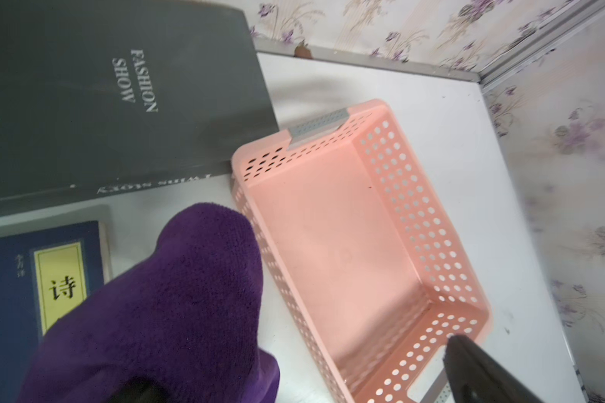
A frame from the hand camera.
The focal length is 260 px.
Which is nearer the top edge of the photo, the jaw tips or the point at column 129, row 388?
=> The jaw tips are closer to the top edge than the point at column 129, row 388.
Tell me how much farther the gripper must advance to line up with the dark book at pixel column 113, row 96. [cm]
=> Still 18 cm.
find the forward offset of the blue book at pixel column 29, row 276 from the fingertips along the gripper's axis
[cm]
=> Still 9 cm.
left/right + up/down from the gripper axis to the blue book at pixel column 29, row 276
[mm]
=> You'd move 229 mm to the left and 51 mm down.
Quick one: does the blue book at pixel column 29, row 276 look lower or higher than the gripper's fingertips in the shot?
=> In the shot, the blue book at pixel column 29, row 276 appears higher than the gripper's fingertips.
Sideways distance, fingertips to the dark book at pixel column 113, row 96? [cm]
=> Maybe 19 cm to the left.
